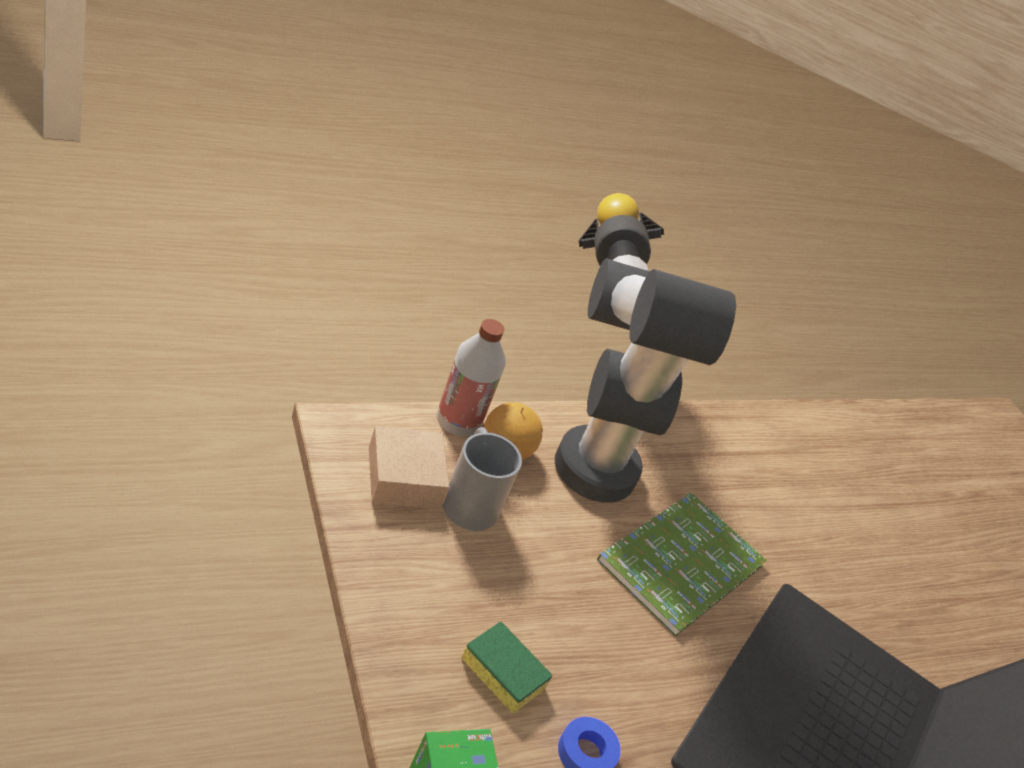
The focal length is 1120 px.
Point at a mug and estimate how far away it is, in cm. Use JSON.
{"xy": [478, 489], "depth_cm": 132.3}
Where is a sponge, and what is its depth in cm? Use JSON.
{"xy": [506, 666], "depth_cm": 120.8}
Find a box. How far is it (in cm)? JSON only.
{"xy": [408, 468], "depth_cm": 135.8}
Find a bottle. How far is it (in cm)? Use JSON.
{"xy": [473, 381], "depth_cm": 142.0}
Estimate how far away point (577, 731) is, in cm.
118.5
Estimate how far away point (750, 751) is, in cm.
123.9
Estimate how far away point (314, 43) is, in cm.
340.3
